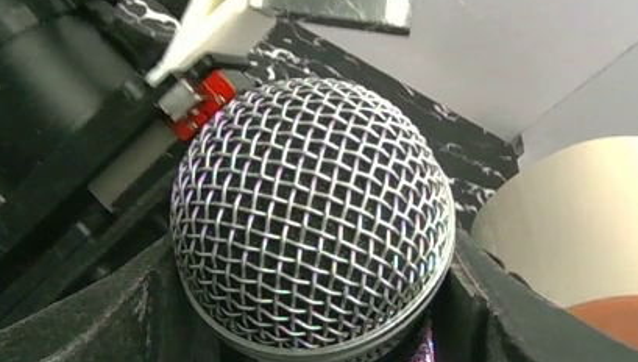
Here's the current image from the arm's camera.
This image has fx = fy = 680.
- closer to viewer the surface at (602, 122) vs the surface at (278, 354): The surface at (278, 354)
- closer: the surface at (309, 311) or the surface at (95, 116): The surface at (309, 311)
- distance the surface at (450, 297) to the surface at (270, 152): 4.1 cm
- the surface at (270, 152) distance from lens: 11.0 cm
